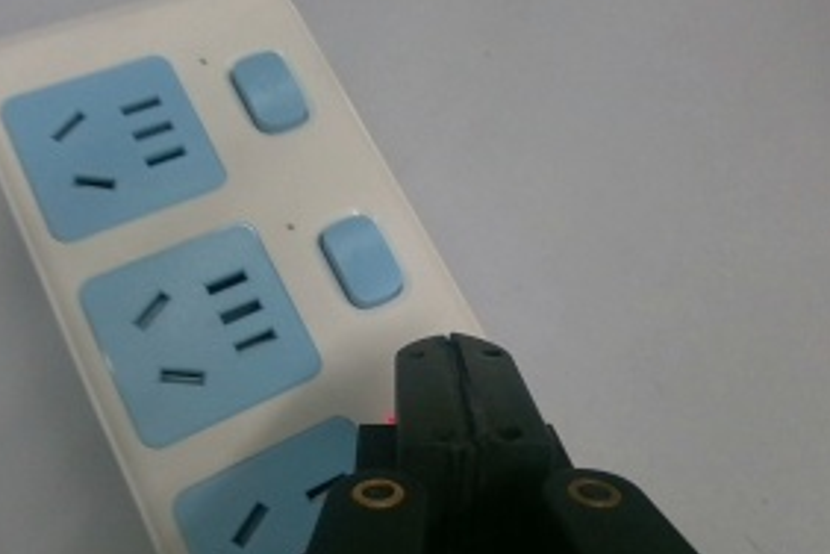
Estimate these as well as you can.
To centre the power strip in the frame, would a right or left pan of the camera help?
left

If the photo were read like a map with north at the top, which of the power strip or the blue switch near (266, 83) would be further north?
the blue switch

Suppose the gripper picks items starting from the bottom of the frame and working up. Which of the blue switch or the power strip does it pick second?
the blue switch

